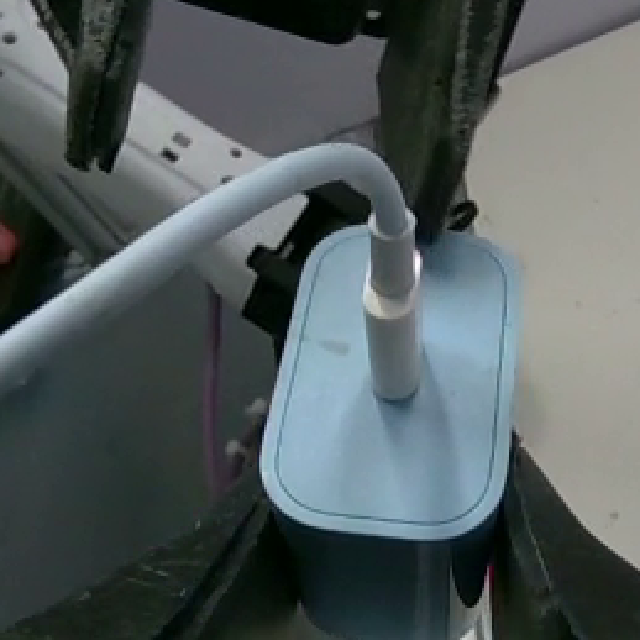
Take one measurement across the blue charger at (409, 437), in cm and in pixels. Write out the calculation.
True size ≈ 2.8 cm
Edges: (270, 422), (511, 449)
Size in pixels = √((511 - 270)² + (449 - 422)²) = 243 px
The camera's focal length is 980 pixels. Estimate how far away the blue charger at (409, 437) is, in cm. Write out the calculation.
Depth = focal length × true size / size in pixels = 980 × 2.8 / 243 = 11.3 cm
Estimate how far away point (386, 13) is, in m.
0.185
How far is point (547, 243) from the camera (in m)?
0.628
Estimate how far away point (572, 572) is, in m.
0.094
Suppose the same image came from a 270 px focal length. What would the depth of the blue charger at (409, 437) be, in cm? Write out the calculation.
Depth = focal length × true size / size in pixels = 270 × 2.8 / 243 = 3.1 cm
